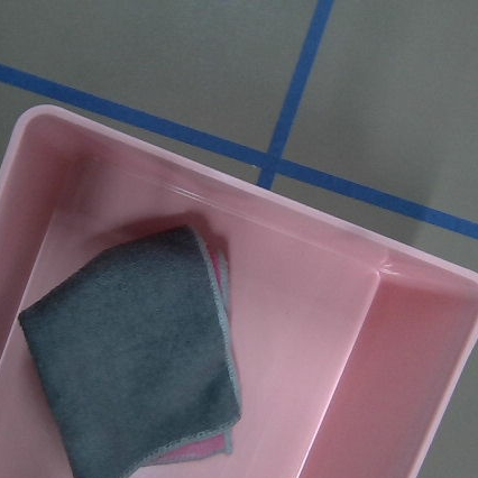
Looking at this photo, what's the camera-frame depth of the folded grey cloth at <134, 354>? 33.0 centimetres.
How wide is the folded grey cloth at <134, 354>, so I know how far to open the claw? 11.9 centimetres.
